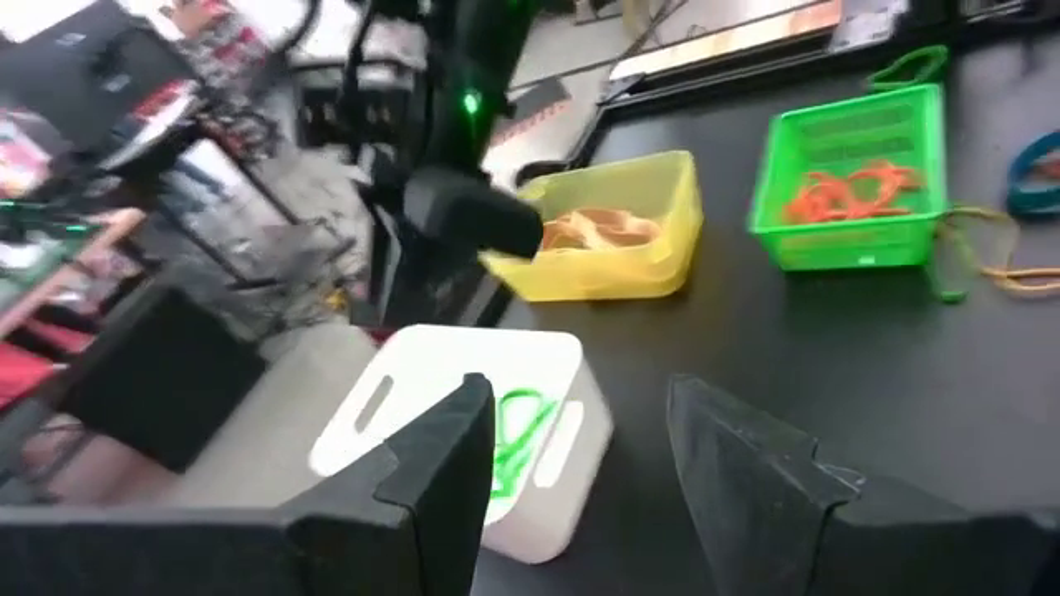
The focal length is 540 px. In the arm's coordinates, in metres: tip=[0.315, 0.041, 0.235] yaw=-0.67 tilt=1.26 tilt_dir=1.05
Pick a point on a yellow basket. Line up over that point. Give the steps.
Yellow basket: pixel (650, 187)
Spot straight below the gripper: below the image
Offset right in the image ≈ 0.024 m
Offset up in the image ≈ 0.395 m
Image right, in the arm's axes = (cos(yaw), sin(yaw)) = (cos(-0.67), sin(-0.67)) = (0.784, -0.621)
Image up, in the arm's axes = (-sin(yaw), cos(yaw)) = (0.621, 0.784)
Move = offset right · image right + offset up · image up = 0.024 · (0.784, -0.621) + 0.395 · (0.621, 0.784) = (0.264, 0.295) m
Goal = tip + move = (0.315, 0.041) + (0.264, 0.295) = (0.579, 0.336) m
Distance to move = √(0.264² + 0.295²) = 0.396 m
Already lined up (within 0.02 m)? 0.396 ≥ 0.02, so no
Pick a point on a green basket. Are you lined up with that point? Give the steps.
Green basket: pixel (830, 138)
Spot straight below the gripper: below the image
Offset right in the image ≈ 0.177 m
Offset up in the image ≈ 0.364 m
Image right, in the arm's axes = (cos(yaw), sin(yaw)) = (cos(-0.67), sin(-0.67)) = (0.784, -0.621)
Image up, in the arm's axes = (-sin(yaw), cos(yaw)) = (0.621, 0.784)
Move = offset right · image right + offset up · image up = 0.177 · (0.784, -0.621) + 0.364 · (0.621, 0.784) = (0.365, 0.175) m
Goal = tip + move = (0.315, 0.041) + (0.365, 0.175) = (0.680, 0.216) m
Distance to move = √(0.365² + 0.175²) = 0.405 m
Lined up (within 0.02 m)? 0.405 ≥ 0.02, so no
